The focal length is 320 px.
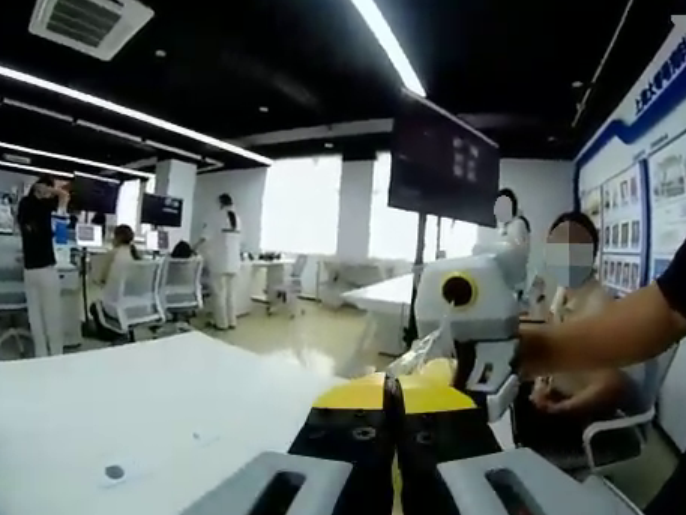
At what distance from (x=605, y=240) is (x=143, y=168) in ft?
27.101

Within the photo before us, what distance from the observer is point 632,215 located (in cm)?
177.2

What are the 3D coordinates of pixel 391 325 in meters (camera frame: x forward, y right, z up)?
(3.096, 0.464, -0.676)

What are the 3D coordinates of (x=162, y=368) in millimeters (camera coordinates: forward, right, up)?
(815, -557, -343)

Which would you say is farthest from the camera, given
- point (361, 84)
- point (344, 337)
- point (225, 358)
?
point (344, 337)

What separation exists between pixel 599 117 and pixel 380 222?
360.1cm

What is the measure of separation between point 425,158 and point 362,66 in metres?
2.524

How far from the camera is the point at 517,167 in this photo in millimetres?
4212

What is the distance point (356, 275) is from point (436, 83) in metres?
3.137

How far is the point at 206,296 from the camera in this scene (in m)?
3.652

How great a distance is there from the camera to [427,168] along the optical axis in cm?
86.8

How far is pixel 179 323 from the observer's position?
10.526 feet

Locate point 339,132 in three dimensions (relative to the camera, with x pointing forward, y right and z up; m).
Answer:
(4.345, -0.078, 1.784)

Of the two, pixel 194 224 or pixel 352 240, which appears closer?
pixel 352 240

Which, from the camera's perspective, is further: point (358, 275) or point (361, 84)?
point (358, 275)

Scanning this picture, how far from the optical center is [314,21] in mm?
2089

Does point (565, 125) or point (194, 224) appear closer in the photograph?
point (565, 125)

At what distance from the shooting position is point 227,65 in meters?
2.723

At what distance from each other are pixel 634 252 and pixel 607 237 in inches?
30.20

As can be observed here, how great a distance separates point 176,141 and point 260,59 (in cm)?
353.0

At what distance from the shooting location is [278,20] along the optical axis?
2047 mm

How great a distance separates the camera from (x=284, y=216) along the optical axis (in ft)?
19.029

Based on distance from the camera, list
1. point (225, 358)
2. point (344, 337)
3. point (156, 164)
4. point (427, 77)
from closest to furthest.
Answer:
point (225, 358), point (427, 77), point (344, 337), point (156, 164)
